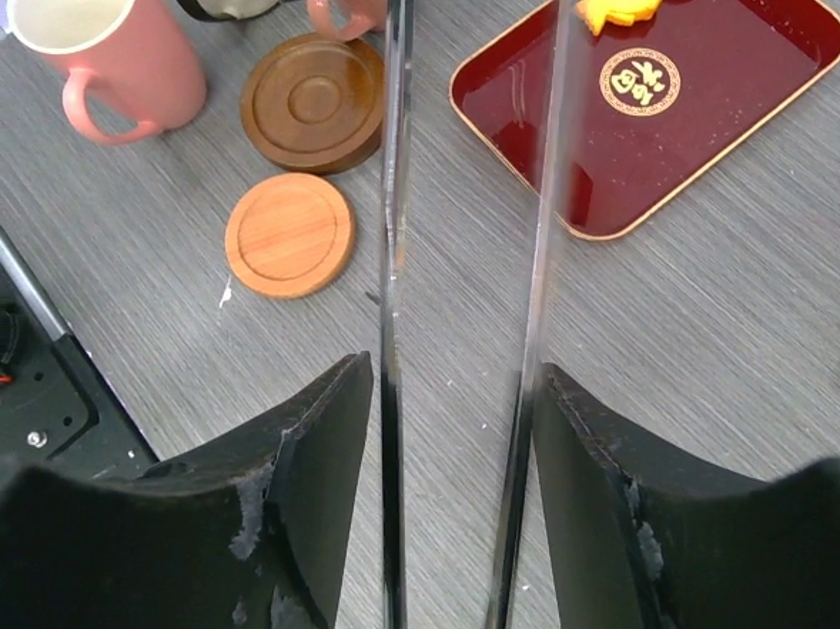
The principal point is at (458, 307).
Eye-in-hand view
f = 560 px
1. Express the location of the pink mug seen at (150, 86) relative to the camera as a 3D vector in cm, with the axes being x forward, y left, z up.
36.8, 20.5, 14.7
